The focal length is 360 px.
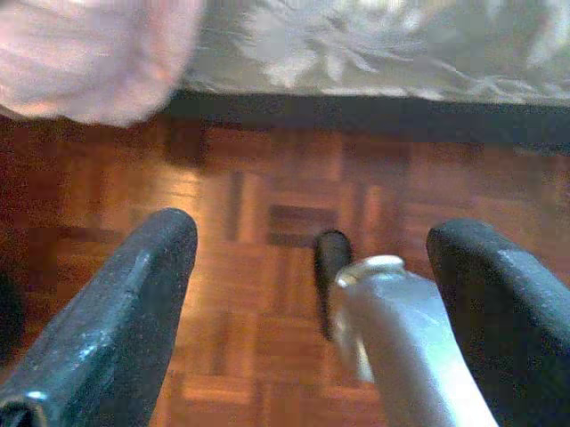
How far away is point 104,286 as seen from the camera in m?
0.06

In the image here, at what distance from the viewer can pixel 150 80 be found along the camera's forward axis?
1.137 feet

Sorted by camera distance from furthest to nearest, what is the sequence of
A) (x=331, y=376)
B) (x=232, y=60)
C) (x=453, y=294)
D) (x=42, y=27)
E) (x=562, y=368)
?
1. (x=331, y=376)
2. (x=232, y=60)
3. (x=42, y=27)
4. (x=453, y=294)
5. (x=562, y=368)

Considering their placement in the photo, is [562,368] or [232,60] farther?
[232,60]

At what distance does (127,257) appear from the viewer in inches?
2.79

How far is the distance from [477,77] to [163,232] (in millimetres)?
377

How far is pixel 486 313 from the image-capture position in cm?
7.5

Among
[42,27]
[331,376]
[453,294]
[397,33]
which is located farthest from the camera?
[331,376]

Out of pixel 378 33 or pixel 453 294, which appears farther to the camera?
pixel 378 33

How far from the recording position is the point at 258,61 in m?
0.35

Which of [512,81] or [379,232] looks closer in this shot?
[512,81]

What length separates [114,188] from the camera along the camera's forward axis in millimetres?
681

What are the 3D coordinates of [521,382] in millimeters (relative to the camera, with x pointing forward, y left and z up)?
(66, -44, -31)

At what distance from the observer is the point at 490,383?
0.247 feet

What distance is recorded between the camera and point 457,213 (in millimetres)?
671

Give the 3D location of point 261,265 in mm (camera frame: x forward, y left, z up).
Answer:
(675, 45, -97)

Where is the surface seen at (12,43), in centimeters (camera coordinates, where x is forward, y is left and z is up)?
(26.0, 19.9, 12.5)

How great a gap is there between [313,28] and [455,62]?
0.14 meters

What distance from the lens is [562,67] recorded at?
33.1 cm

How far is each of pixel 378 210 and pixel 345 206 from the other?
6.2 centimetres

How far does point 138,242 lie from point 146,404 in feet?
0.11

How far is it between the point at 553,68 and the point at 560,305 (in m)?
0.37

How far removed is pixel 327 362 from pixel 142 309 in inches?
26.41
